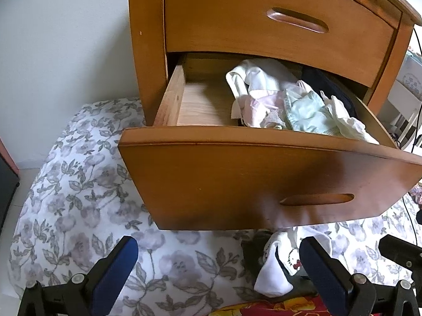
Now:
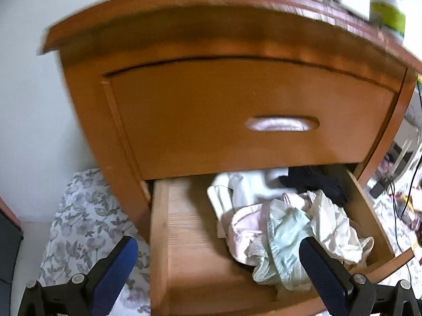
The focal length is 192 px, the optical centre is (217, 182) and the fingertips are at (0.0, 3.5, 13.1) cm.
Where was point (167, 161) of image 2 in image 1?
[192, 33]
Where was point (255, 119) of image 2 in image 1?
[273, 10]
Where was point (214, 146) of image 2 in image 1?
[238, 25]
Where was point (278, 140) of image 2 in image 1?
[293, 34]
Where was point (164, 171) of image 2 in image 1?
[188, 43]
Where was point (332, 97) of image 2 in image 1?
[338, 11]
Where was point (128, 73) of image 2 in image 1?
out of view
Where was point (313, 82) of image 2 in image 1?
out of view
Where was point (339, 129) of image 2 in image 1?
[347, 41]
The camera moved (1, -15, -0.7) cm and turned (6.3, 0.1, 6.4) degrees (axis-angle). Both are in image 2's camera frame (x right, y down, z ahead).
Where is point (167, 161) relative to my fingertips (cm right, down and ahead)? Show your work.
Same point in image 1: (192, 33)
Lens distortion: too large to triangulate
Depth by eye ≈ 23.1 cm
Right of the camera ≈ -6.3 cm
Down from the camera ≈ -2.6 cm
From the fingertips = (right, down, depth) − fingertips = (-6.3, -2.6, 23.1) − (0.0, 3.5, 13.1) = (-6.3, -6.1, 10.0) cm
Would closing now pinch that exact spot? no
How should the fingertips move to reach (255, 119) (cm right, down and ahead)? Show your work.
Same point in image 1: (273, 10)
Lens distortion: too large to triangulate
Depth by eye ≈ 20.2 cm
Right of the camera ≈ 4.2 cm
Down from the camera ≈ -7.1 cm
From the fingertips = (right, down, depth) − fingertips = (4.2, -7.1, 20.2) − (0.0, 3.5, 13.1) = (4.2, -10.6, 7.1) cm
Would closing now pinch that exact spot? no
